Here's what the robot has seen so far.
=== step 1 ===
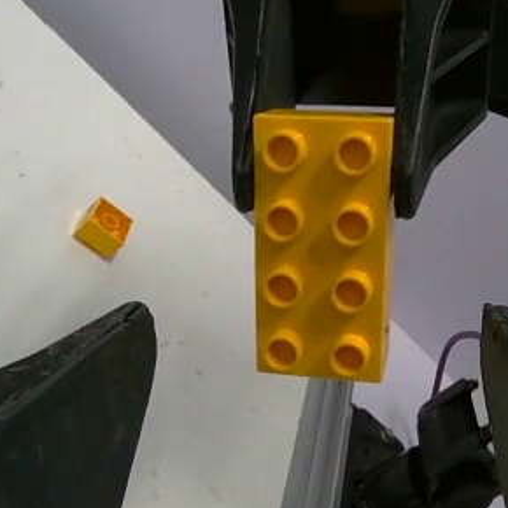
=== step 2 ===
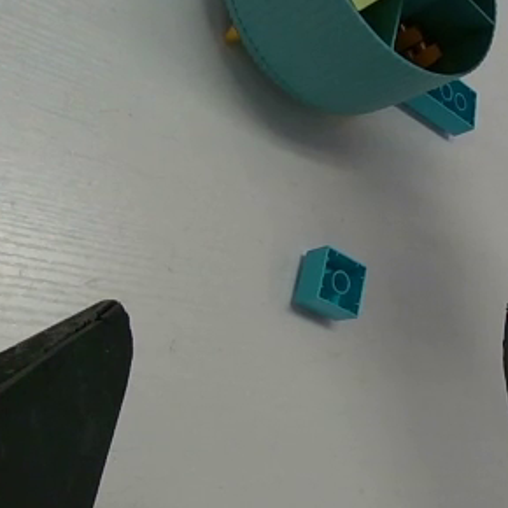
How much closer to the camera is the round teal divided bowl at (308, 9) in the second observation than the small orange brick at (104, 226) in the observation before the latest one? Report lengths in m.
0.181 metres

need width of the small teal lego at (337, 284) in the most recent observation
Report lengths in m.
Approx. 0.039 metres

